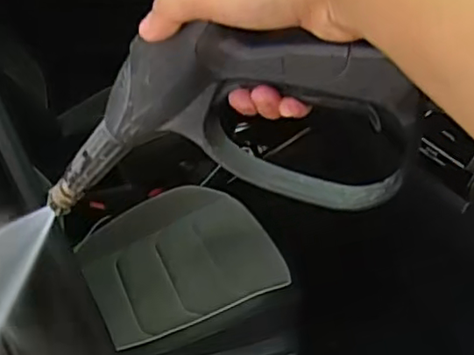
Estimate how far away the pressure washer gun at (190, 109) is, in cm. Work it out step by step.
Endpoints: (76, 154), (416, 152)
Actual size ≈ 24.3 cm
Apparent size = √((416 − 76)² + (154 − 152)²) = 340 px
Focal length ≈ 620 px
Depth = focal length × actual size ÷ apparent size = 620 × 24.3 ÷ 340 = 44.3 cm
